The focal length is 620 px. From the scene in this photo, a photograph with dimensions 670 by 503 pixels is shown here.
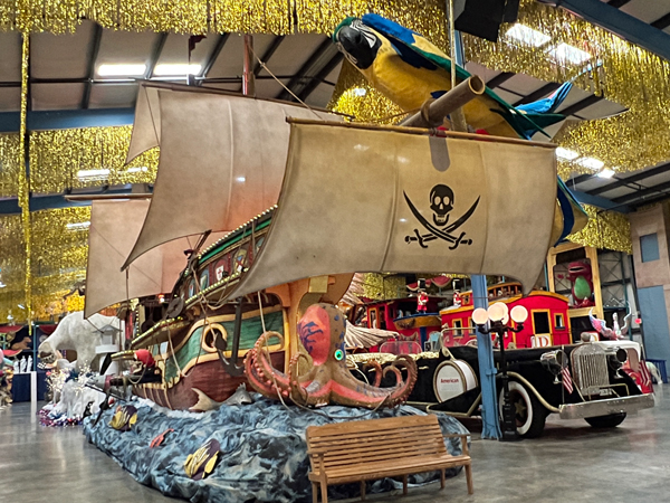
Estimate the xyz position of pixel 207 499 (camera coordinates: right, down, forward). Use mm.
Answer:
(-989, 1913, 4781)

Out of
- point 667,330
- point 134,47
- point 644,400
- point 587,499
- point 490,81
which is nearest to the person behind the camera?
point 587,499

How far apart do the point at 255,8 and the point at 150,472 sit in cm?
567

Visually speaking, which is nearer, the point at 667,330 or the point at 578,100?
the point at 578,100

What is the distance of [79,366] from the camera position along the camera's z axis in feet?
52.9

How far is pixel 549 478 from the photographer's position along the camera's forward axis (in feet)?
18.0

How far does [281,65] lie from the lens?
39.3 ft

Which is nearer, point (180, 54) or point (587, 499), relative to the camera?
point (587, 499)

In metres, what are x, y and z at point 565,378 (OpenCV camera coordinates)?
(2.95, 1.62, 7.90)

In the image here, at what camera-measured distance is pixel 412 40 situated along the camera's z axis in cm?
546

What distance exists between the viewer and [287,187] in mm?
4945

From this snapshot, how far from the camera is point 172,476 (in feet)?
17.3

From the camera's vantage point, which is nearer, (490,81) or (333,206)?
(333,206)

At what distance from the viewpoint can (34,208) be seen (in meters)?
15.8

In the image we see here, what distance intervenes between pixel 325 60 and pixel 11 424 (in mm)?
10858

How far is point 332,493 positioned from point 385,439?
0.64 metres

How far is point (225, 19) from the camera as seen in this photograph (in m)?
7.87

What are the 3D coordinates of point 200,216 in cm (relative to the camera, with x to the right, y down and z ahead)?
(-186, -49, 854)

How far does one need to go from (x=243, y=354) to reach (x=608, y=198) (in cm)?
1694

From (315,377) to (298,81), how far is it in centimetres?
840

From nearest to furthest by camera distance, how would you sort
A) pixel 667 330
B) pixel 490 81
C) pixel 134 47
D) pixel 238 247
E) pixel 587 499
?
pixel 587 499, pixel 238 247, pixel 134 47, pixel 490 81, pixel 667 330

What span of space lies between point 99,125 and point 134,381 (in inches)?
234

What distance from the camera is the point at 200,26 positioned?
787 cm
